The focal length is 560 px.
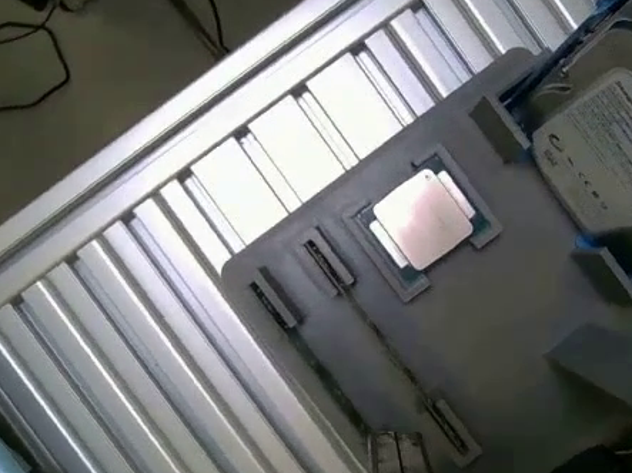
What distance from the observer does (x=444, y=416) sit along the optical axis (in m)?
0.28

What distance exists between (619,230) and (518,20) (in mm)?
135

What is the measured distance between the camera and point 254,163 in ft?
1.05

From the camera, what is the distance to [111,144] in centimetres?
32.2

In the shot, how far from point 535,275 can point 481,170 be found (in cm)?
6.4

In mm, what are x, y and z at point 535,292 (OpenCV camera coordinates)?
(119, 30, 296)

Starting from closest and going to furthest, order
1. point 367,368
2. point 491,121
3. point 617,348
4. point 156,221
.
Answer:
point 617,348, point 491,121, point 367,368, point 156,221

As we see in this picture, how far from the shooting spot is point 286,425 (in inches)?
12.33

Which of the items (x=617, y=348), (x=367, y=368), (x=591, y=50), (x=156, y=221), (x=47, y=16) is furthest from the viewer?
(x=47, y=16)

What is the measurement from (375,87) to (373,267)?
0.327ft

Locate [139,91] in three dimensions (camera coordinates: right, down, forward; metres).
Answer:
(-0.360, -0.294, 1.194)

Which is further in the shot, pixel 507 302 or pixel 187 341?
pixel 187 341

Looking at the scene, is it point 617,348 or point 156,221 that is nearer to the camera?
point 617,348

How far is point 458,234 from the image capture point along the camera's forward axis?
0.29m

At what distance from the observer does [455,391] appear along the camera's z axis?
0.975 feet

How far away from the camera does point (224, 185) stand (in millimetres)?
319

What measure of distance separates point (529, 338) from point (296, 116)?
0.581 ft

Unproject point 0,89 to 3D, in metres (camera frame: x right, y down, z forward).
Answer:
(-0.651, -0.303, 1.223)

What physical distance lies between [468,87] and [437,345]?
0.461 ft

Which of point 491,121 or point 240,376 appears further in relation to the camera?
point 240,376

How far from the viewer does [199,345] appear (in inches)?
12.49

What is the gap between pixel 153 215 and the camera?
12.67 inches

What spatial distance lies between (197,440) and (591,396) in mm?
221
